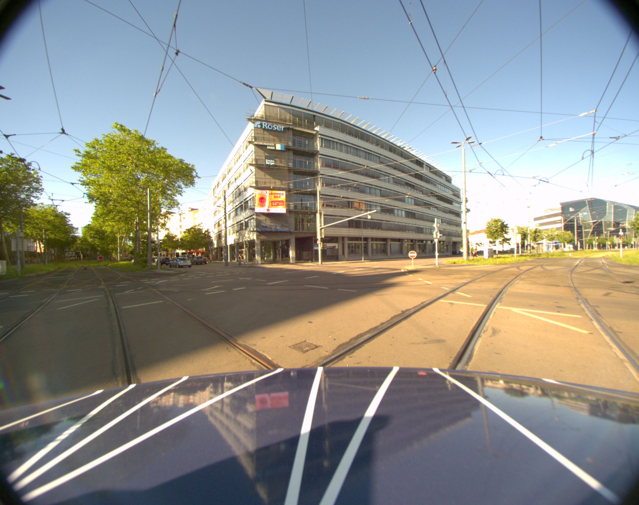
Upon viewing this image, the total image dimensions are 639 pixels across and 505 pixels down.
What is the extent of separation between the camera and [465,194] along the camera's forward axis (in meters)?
26.1

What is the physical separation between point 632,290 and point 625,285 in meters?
1.77

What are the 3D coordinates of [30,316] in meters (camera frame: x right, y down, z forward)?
(-8.74, 1.85, 6.77)

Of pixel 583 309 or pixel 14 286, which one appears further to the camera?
pixel 14 286

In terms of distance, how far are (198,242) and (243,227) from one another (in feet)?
61.7

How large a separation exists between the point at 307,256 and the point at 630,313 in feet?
116

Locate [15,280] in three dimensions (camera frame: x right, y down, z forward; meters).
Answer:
(-23.71, 2.00, 17.43)

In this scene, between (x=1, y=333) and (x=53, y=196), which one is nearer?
(x=1, y=333)

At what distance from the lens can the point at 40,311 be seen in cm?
730

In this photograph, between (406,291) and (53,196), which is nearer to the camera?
(406,291)

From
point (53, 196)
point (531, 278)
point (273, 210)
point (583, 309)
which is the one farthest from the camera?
point (273, 210)

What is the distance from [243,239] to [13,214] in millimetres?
27716

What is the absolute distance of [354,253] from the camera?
136 feet

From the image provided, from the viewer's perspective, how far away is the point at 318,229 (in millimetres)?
34854

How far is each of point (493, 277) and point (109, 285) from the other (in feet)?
77.5

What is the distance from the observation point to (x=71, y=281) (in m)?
16.3

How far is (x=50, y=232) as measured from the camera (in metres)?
51.1

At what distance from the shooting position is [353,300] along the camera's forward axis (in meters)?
7.97

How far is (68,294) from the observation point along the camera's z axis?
1062 cm

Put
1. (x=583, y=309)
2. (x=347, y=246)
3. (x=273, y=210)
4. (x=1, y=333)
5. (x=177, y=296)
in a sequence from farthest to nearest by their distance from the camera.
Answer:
1. (x=347, y=246)
2. (x=273, y=210)
3. (x=177, y=296)
4. (x=583, y=309)
5. (x=1, y=333)

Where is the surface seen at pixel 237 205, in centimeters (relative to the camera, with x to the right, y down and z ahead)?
(-1599, -951, 4283)

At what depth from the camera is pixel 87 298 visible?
9.35 m

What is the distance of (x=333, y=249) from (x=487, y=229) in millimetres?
23248
